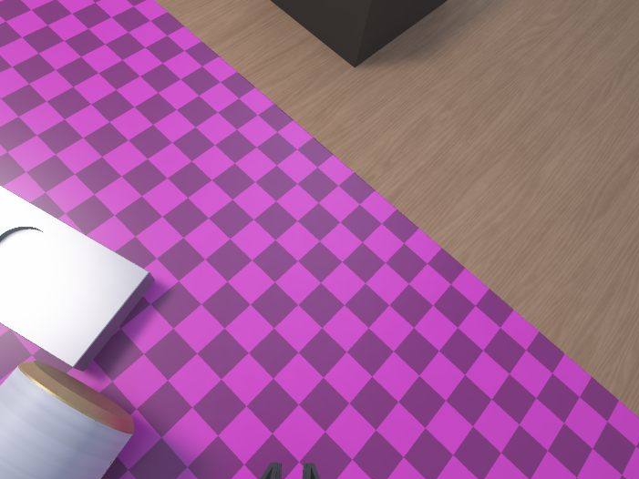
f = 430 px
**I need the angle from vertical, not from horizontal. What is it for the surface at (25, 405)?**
Approximately 80°

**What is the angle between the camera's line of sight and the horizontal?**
Approximately 65°

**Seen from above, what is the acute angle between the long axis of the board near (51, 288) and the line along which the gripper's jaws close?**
Approximately 28°

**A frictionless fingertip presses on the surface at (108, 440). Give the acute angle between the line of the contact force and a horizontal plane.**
Approximately 26°

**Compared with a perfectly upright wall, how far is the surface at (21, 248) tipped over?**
Approximately 90°

